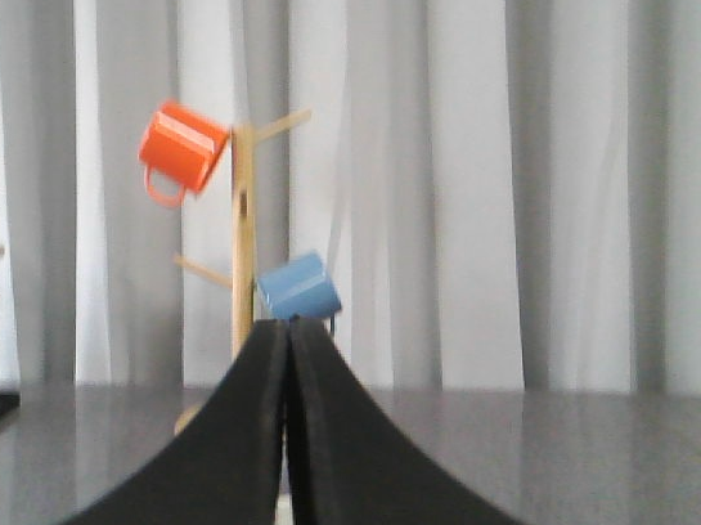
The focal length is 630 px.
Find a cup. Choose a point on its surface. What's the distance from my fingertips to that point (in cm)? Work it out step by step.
Where the fingertips would meet: at (301, 385), depth: about 11.7 cm
Cup: at (182, 143), depth: about 58.0 cm
Ahead = object depth - fingertip depth = 58.0 - 11.7 = 46.3 cm
Right of the fingertips: about -9.7 cm
Down from the fingertips: about -9.4 cm
Straight-line distance = sqrt(ahead^2 + right^2 + down^2) = sqrt(46.3^2 + (-9.7)^2 + (-9.4)^2) = 48.2 cm
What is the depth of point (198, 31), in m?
0.747
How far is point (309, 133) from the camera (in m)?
0.752
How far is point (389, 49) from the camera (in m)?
0.744
